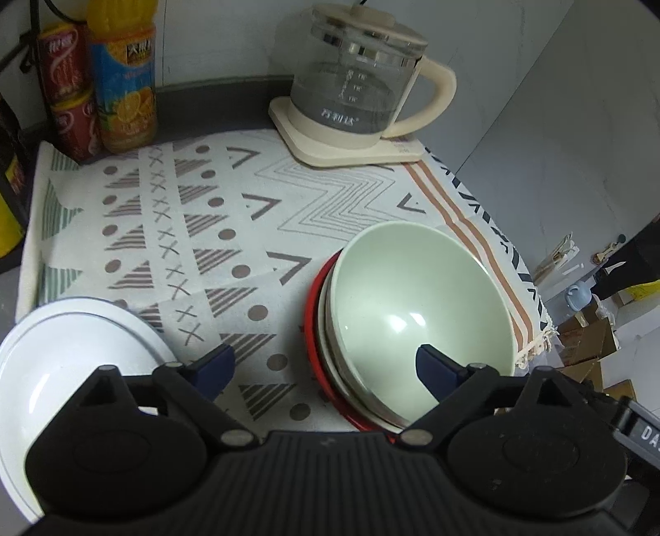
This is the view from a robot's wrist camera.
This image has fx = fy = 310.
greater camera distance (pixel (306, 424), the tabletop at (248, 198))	the tabletop at (248, 198)
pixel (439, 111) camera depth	14 in
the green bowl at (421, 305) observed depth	10 in
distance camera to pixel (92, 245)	9 in
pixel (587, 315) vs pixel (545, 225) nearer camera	pixel (545, 225)
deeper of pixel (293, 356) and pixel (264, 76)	pixel (264, 76)
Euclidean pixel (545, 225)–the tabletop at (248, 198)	35 in
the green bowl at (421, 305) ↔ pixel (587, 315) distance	49 in
